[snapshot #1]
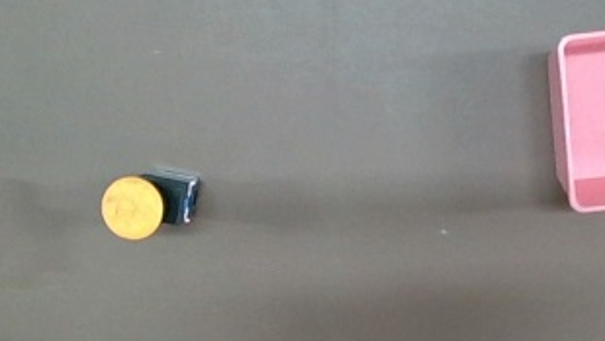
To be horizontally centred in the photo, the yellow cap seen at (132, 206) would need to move right.
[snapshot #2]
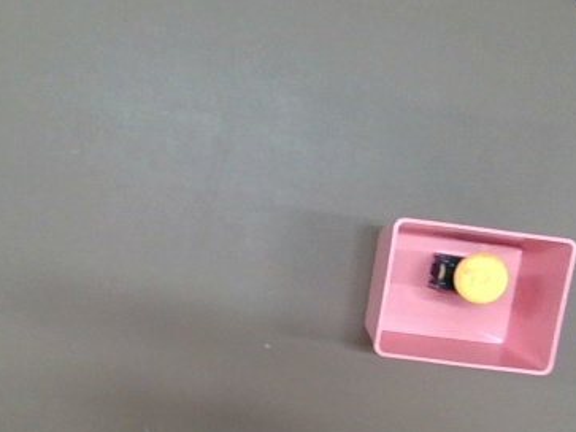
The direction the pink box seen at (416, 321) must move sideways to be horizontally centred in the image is left.
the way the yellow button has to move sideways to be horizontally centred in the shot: left.
